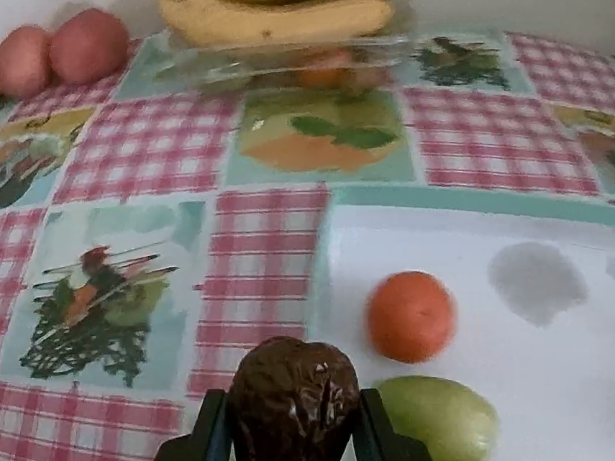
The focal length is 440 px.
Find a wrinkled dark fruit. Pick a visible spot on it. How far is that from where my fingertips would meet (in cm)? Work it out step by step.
Where the fingertips would meet: at (291, 410), depth ≈ 12.9 cm
Wrinkled dark fruit: at (291, 403), depth ≈ 9.9 cm
Ahead = object depth - fingertip depth = 9.9 - 12.9 = -3.0 cm
Right of the fingertips ≈ 0.0 cm
Down from the fingertips ≈ -1.0 cm
Distance = sqrt(ahead^2 + right^2 + down^2) = sqrt((-3.0)^2 + 0.0^2 + (-1.0)^2) = 3.2 cm
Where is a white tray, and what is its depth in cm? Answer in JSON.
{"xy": [575, 387], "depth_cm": 17.5}
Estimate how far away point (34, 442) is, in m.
0.189
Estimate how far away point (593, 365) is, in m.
0.178
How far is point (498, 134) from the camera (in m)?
0.264
